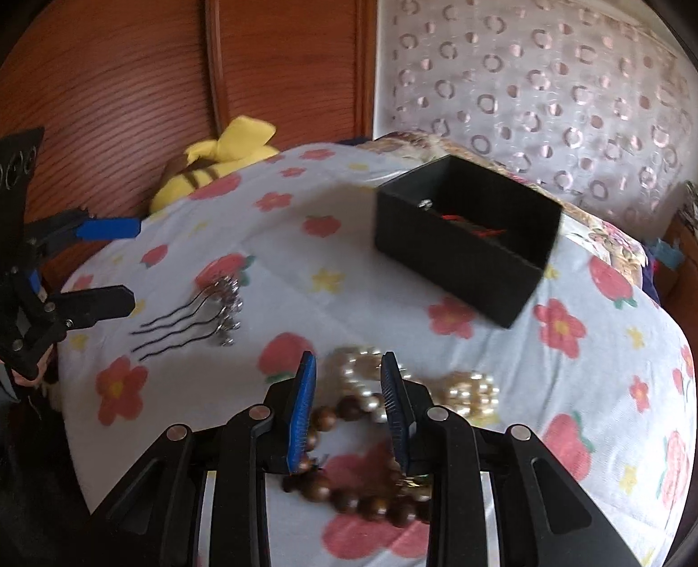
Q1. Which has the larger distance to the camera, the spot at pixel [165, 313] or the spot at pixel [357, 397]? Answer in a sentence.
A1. The spot at pixel [165, 313] is the farther one.

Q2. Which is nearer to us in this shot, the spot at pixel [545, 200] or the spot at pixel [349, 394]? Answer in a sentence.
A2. It's the spot at pixel [349, 394].

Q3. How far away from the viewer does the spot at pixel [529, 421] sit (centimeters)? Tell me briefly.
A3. Roughly 12.2 cm from the viewpoint.

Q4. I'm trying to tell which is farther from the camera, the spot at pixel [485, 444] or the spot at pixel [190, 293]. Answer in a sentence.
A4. The farther one is the spot at pixel [190, 293].

